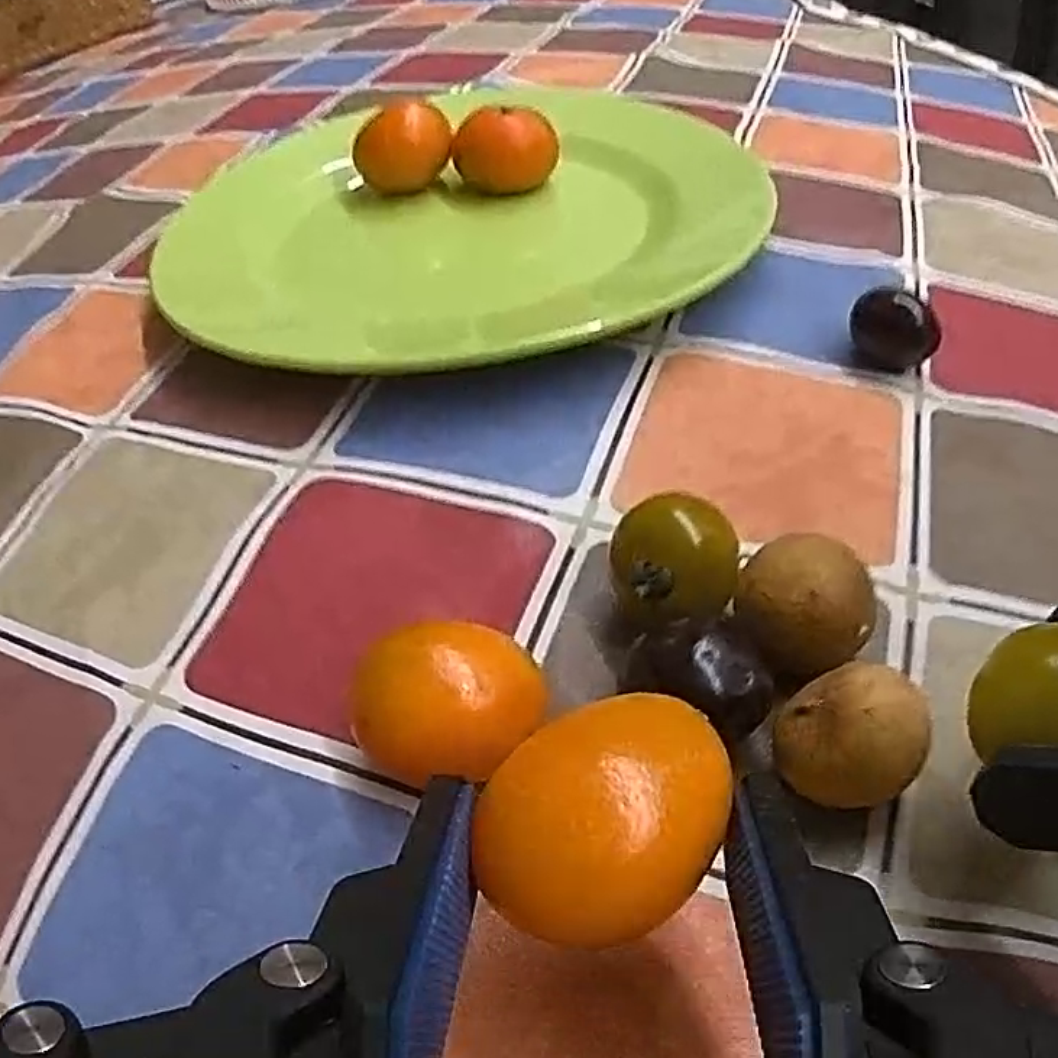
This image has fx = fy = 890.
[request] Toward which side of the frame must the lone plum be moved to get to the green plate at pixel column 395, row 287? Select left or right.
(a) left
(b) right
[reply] a
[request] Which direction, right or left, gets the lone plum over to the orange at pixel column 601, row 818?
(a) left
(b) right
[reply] a
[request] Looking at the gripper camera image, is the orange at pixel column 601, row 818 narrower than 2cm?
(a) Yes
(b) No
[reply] b
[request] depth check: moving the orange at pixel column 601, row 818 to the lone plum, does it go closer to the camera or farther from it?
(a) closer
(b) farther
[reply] b
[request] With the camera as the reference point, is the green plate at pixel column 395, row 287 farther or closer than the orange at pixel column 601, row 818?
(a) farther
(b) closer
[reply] a
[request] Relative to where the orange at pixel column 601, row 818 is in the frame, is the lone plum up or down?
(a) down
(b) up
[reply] b
